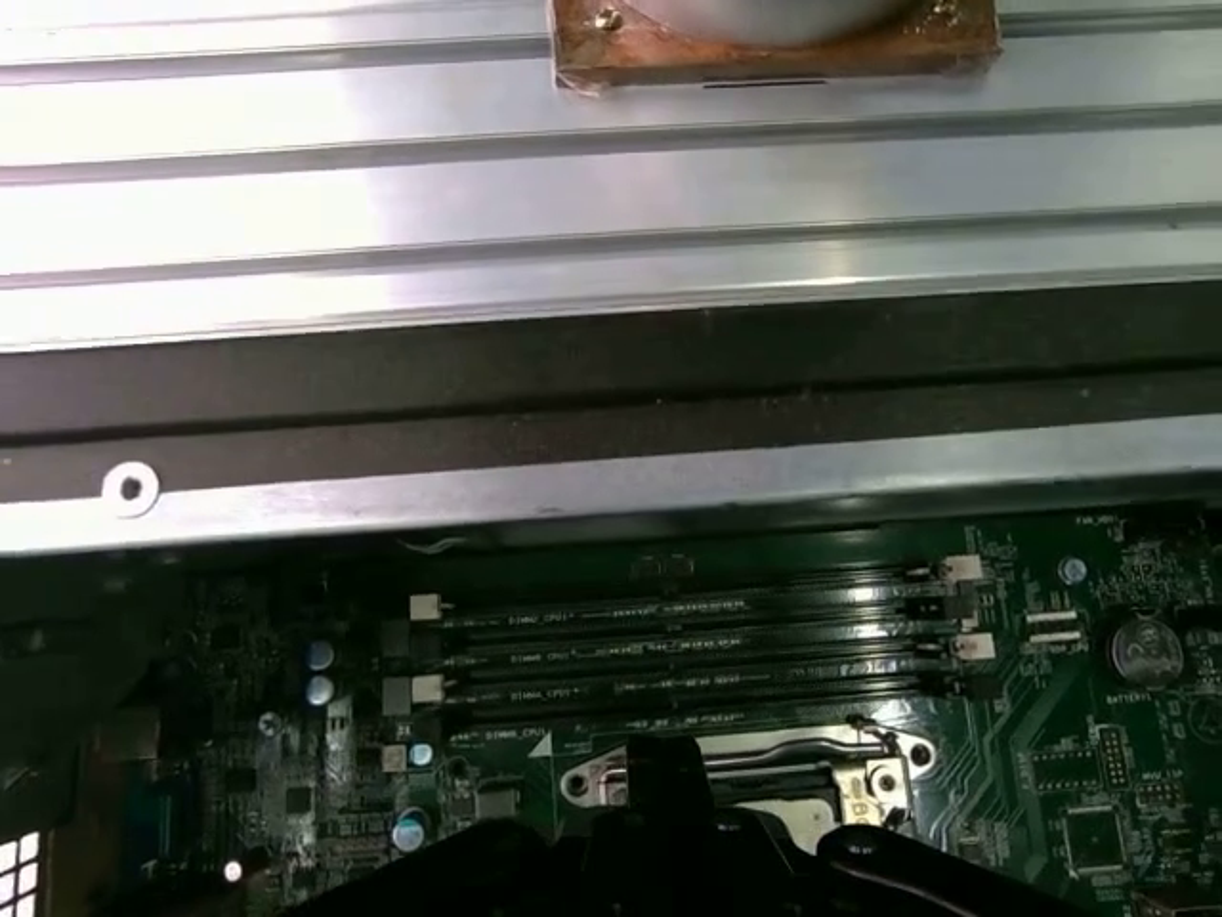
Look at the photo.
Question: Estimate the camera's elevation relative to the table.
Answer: 0.240 m.

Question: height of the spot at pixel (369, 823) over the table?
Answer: 0.025 m.

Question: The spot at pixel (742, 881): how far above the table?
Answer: 0.139 m.

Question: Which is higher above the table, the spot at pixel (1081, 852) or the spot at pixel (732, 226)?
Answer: The spot at pixel (1081, 852).

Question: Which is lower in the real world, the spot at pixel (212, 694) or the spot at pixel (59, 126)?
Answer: The spot at pixel (59, 126).

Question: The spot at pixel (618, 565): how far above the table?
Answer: 0.024 m.

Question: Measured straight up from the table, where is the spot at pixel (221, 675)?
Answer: 0.024 m.

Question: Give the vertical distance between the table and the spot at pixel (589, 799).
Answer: 0.026 m.

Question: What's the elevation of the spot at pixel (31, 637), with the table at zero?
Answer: 0.108 m.

